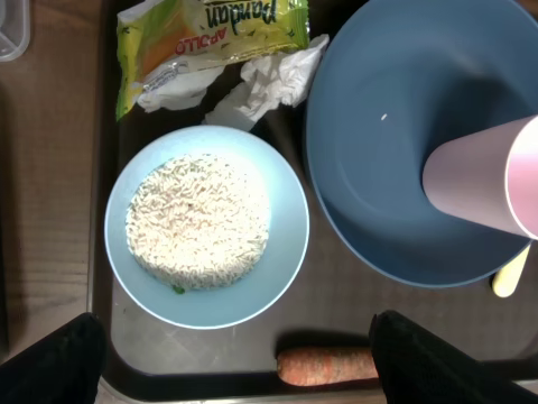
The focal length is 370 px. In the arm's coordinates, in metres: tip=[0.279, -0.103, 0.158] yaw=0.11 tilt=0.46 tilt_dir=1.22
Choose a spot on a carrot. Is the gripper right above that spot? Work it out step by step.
Carrot: at (312, 366)
Spot straight below the gripper: (186, 242)
Error right in the image ≈ 0.090 m
Error up in the image ≈ -0.090 m
Image right, in the arm's axes = (cos(yaw), sin(yaw)) = (cos(0.11), sin(0.11)) = (0.994, 0.110)
Image up, in the arm's axes = (-sin(yaw), cos(yaw)) = (-0.110, 0.994)
Move = error right × image right + error up × image up = 0.090 × (0.994, 0.110) + (-0.090) × (-0.110, 0.994) = (0.099, -0.080) m
Target = tip + move = (0.279, -0.103) + (0.099, -0.080) = (0.378, -0.183) m
Distance to move = √(0.099² + (-0.080)²) = 0.127 m
Lined up (within 0.02 m)? 0.127 ≥ 0.02, so no
